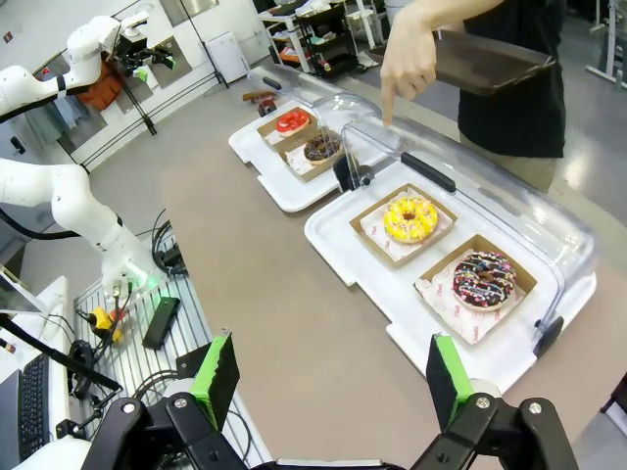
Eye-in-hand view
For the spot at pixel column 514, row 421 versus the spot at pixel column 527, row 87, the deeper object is the spot at pixel column 527, row 87.
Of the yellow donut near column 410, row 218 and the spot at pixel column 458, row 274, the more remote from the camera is the yellow donut near column 410, row 218.
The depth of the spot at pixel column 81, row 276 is 228.9 cm.
